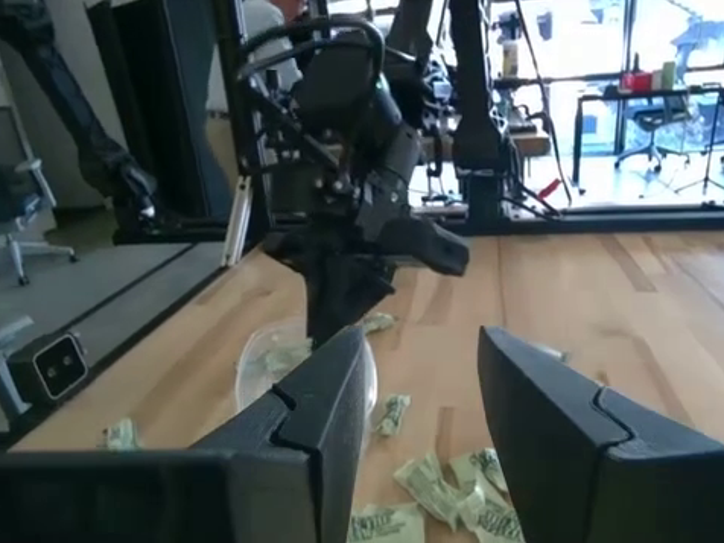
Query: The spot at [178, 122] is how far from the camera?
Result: 89.5in
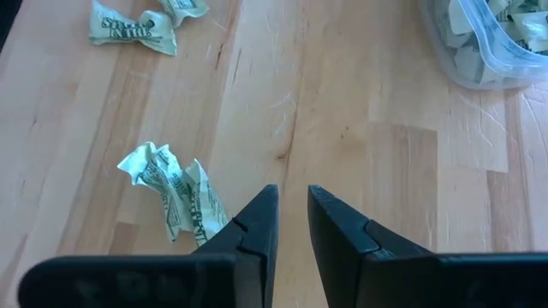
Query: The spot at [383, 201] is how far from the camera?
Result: 6.3in
